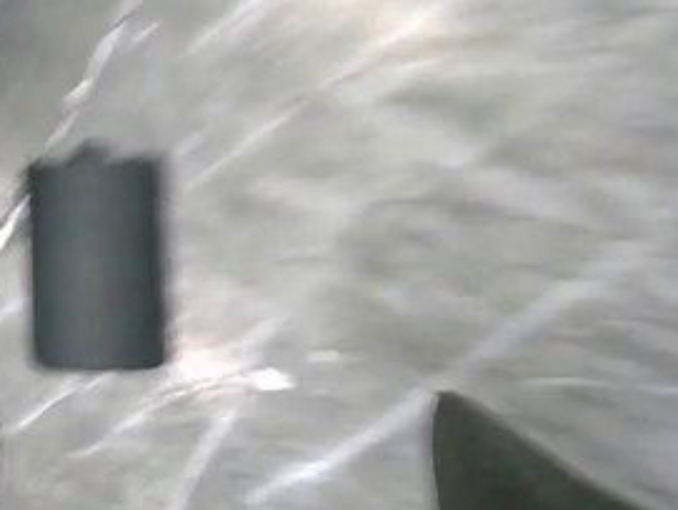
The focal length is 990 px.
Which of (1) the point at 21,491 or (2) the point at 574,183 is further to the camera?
(1) the point at 21,491

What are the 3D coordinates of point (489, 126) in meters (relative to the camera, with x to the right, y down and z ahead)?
(0.036, -0.031, 0.245)

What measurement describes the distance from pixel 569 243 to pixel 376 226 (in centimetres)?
4.6

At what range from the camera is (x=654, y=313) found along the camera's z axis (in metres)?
0.239

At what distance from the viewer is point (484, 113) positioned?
24.5 centimetres

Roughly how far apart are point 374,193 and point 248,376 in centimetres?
5.7

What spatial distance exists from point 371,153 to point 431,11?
0.037m

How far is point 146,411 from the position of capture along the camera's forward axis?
0.260 metres

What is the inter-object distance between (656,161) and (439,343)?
0.218 feet

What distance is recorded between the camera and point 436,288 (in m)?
0.247

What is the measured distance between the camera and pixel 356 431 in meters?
0.251

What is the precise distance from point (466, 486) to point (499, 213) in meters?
0.125

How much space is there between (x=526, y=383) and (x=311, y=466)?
0.058 meters

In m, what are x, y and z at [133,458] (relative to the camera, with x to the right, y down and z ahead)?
(-0.056, 0.055, 0.260)

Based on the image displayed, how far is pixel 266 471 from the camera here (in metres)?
0.254

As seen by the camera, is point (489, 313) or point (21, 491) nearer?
point (489, 313)

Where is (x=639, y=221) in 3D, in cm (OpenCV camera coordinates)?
(7.0, -0.8, 24.0)

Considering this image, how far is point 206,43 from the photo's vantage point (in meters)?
0.256

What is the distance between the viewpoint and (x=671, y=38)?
0.238 m

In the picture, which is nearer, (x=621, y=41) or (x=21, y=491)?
(x=621, y=41)

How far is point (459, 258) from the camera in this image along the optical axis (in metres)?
0.246
